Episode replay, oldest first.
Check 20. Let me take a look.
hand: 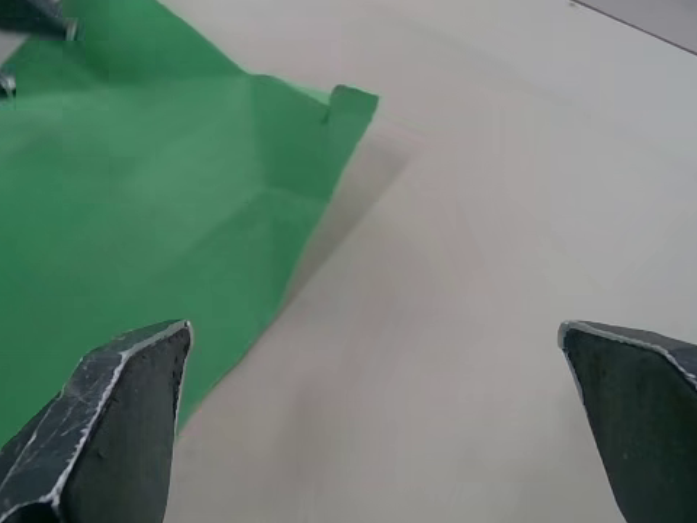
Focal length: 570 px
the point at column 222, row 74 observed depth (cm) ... 22
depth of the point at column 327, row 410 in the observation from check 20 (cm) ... 16
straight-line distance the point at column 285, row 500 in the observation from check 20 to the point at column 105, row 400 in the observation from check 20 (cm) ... 9
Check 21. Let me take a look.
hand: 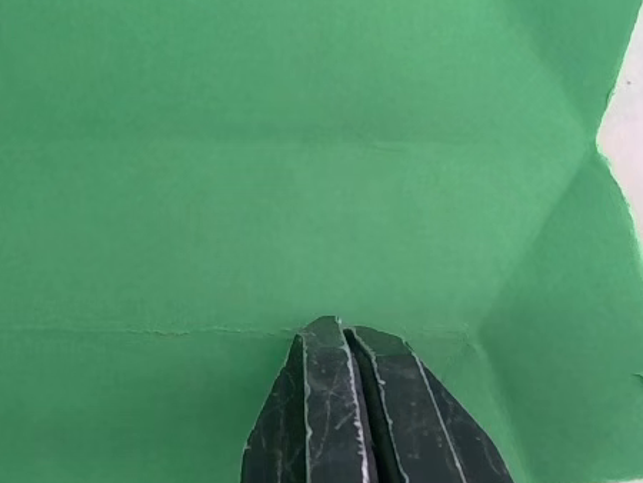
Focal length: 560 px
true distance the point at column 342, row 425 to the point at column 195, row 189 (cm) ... 7
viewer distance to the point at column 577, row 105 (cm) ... 13
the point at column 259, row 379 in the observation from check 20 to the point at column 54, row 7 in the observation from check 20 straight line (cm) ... 14
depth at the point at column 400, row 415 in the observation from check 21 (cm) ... 7
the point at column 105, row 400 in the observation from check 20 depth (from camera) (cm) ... 7
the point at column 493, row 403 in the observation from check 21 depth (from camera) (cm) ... 11
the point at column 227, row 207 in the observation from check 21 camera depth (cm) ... 11
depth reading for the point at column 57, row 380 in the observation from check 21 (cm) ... 10
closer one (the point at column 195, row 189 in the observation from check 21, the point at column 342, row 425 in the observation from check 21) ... point at column 342, row 425 in the observation from check 21
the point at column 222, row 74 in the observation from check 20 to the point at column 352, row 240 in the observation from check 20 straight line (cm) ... 9
